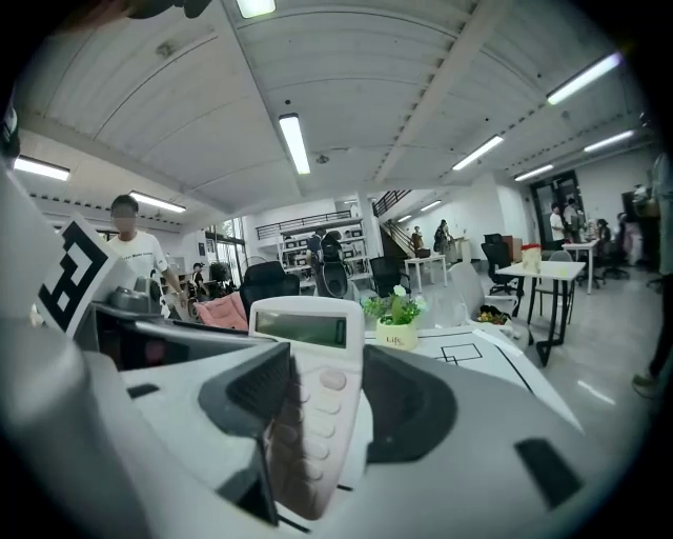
- Point 407,156 farther than point 344,396 by?
A. 5115 millimetres
B. 10548 millimetres
C. 2480 millimetres
- C. 2480 millimetres
- I'd like to know which is nearer the camera: point 302,178 or point 273,303.
A. point 273,303
B. point 302,178
- A. point 273,303
- In terms of distance from the camera, does point 338,323 exceed point 313,226?
A. Yes
B. No
- B. No
- Depth reading at point 302,324?
A. 189 millimetres
B. 99 millimetres
C. 363 millimetres
- B. 99 millimetres
